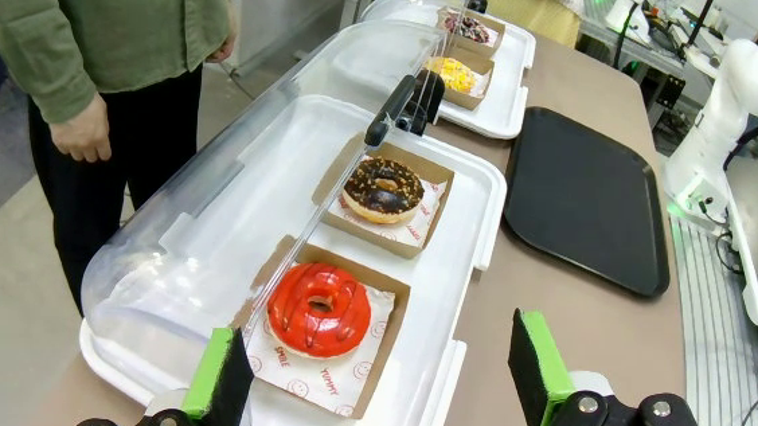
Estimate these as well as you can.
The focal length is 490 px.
> Is the breadth of the red-glazed donut smaller than 0.039 m? Return JSON.
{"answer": false}
> The black tray — depth in meters? Return JSON.
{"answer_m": 0.637}
> Give the depth of the red-glazed donut relative to the camera. Answer in meters. Return JSON.
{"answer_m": 0.425}
> Calculate the distance from the red-glazed donut at (319, 308) to the black tray at (581, 203). Answer in meters. Return JSON.
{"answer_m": 0.427}
